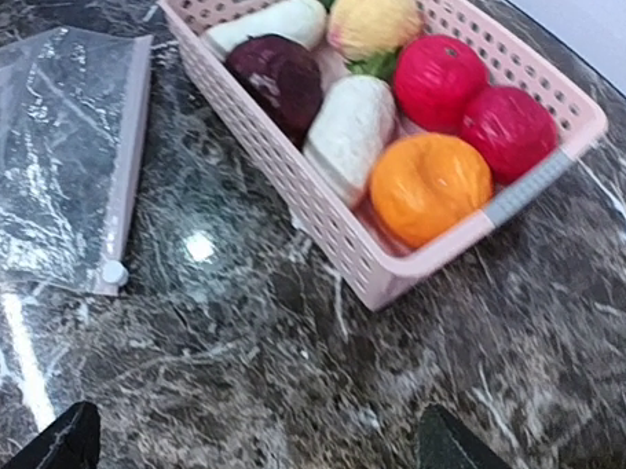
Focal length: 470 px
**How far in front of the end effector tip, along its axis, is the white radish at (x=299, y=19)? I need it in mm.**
342 mm ahead.

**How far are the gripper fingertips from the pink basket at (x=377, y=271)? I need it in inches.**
About 6.1 in from the pink basket at (x=377, y=271).

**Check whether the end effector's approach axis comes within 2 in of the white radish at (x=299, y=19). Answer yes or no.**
no

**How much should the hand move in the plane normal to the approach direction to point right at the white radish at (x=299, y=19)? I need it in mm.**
You'd move 34 mm right and 56 mm up.

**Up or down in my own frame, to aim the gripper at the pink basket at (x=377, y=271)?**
It's down.

